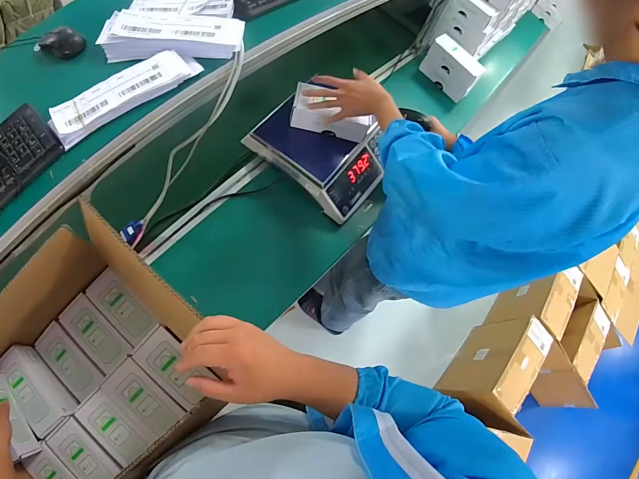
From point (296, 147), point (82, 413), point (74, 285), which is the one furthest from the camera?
point (296, 147)

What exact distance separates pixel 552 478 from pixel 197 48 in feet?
8.24

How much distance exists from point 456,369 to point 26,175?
65.07 inches

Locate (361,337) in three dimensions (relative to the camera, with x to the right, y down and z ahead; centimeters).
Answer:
(18.1, 40.1, 151.6)

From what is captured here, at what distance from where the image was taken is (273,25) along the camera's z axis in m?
0.58

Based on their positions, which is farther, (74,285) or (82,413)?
(74,285)

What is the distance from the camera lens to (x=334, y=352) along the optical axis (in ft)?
5.11

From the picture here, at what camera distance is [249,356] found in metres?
0.40

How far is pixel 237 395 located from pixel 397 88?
100.7 cm

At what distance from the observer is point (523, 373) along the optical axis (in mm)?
1229

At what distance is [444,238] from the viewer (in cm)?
64.0

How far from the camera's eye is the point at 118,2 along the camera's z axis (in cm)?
51.8

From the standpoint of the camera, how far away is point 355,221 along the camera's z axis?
0.93 metres

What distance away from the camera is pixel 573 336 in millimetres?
1296

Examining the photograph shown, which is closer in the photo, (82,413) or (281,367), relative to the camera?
(281,367)

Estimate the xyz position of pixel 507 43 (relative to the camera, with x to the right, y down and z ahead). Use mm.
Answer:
(866, -845, 1334)

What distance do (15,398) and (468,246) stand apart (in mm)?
865

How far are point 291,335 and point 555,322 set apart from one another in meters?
1.25

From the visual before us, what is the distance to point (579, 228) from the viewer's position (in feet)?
1.20

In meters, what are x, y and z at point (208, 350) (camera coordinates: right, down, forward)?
(-0.125, 0.128, 0.402)

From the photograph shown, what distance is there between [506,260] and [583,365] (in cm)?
123.1

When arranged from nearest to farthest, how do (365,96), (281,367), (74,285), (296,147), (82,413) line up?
1. (281,367)
2. (82,413)
3. (74,285)
4. (365,96)
5. (296,147)
